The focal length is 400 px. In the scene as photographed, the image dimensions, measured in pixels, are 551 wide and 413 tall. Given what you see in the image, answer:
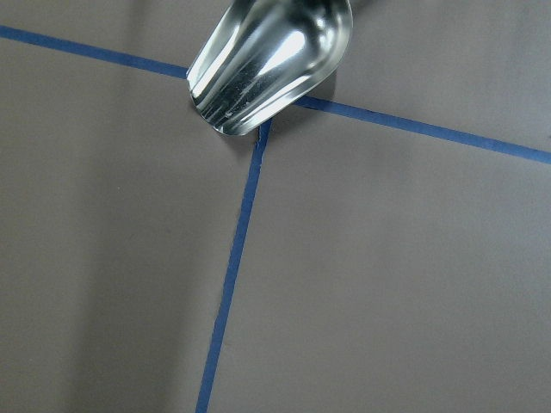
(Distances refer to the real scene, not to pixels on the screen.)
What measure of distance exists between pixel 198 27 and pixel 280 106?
10.6 cm

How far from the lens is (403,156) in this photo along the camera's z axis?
35.8cm

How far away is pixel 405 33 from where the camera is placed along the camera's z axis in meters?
0.356

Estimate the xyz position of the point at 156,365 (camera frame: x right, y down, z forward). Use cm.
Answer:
(-10.7, 14.2, 35.3)

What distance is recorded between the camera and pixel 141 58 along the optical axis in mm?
348

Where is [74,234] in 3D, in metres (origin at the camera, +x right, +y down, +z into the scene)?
(-0.177, 0.026, 0.348)

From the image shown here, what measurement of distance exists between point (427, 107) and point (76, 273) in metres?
0.345

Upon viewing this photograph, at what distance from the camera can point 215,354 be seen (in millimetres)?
355

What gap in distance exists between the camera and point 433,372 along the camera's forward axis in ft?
1.190

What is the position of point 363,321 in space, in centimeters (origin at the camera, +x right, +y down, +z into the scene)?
(7.9, 10.5, 35.9)

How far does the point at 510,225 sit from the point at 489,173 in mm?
52

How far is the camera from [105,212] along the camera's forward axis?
0.349 m

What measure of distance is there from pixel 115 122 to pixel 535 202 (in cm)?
38.4

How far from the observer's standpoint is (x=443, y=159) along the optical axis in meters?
0.360

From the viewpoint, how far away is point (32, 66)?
34.4 centimetres

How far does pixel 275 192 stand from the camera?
355 millimetres

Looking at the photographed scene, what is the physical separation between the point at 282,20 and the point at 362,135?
0.118m

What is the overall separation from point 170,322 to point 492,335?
293 mm
